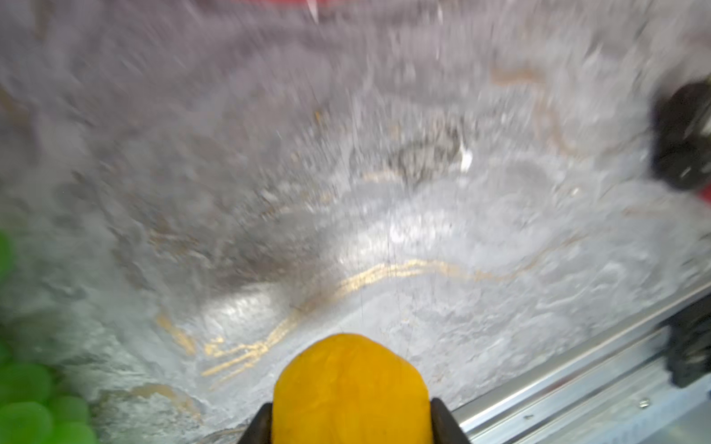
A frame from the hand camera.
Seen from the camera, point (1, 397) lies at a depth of 9.2 centimetres.
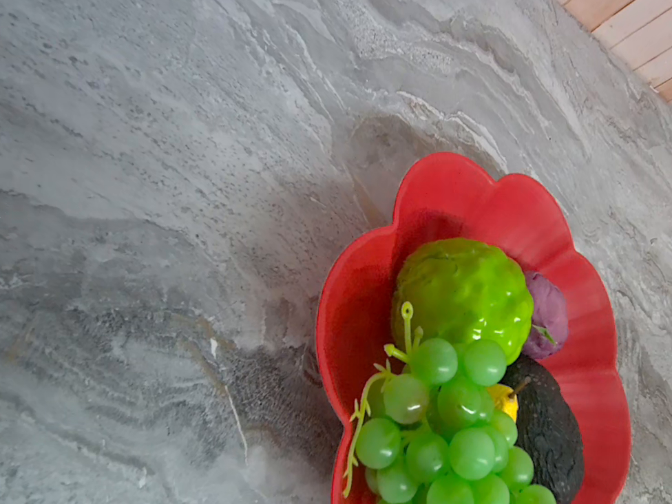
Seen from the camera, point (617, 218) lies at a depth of 45.2 centimetres.
